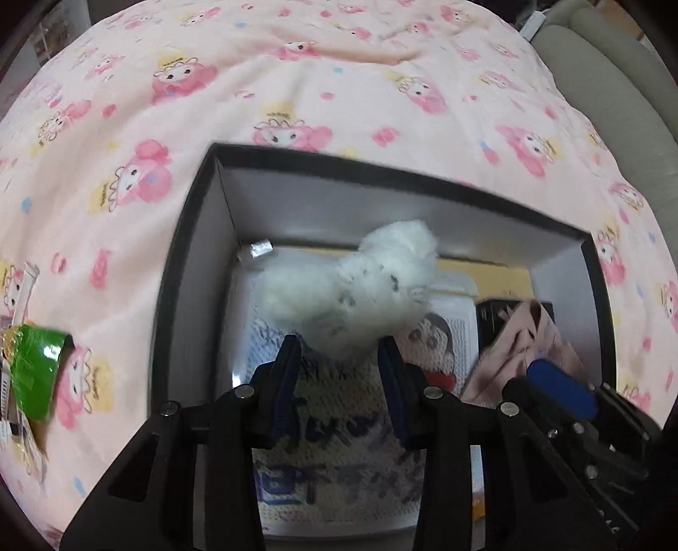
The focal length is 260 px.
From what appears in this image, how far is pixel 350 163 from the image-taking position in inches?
4.47

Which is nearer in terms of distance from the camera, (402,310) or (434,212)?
(402,310)

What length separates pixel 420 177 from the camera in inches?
4.72

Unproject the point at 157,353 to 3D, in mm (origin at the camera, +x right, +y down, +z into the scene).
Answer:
(-62, 26, 72)

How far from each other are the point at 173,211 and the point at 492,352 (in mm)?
253

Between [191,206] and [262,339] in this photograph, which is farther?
[262,339]

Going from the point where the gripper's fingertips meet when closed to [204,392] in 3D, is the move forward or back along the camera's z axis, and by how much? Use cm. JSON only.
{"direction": "back", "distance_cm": 2.1}

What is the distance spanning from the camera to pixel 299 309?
0.12 m

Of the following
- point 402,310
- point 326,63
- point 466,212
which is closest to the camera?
point 402,310

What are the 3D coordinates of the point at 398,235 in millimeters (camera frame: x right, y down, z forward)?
(34, -23, 139)

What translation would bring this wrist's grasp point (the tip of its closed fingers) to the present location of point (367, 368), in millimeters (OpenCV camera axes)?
(18, 18, 11)

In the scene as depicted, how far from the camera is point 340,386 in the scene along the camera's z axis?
0.448 feet

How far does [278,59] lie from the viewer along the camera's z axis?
253 millimetres

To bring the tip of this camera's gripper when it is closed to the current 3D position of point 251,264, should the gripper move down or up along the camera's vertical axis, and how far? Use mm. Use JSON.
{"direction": "up", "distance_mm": 43}

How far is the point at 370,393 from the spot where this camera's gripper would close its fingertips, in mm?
37

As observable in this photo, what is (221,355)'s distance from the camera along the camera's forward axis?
13.0 cm

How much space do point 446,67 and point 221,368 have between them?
0.50 meters

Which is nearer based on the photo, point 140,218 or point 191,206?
point 191,206

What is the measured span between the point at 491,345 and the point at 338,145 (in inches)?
8.32

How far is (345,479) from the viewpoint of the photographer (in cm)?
11.8

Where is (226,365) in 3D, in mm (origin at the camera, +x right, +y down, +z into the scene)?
(-61, 49, 129)

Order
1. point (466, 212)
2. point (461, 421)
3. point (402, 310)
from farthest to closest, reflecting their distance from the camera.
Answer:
point (466, 212), point (402, 310), point (461, 421)

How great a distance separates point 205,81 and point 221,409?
33.6 cm

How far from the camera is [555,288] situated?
0.19 metres

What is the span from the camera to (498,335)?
164 mm

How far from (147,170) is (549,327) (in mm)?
366

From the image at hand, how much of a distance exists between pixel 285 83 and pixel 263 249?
22.7 centimetres
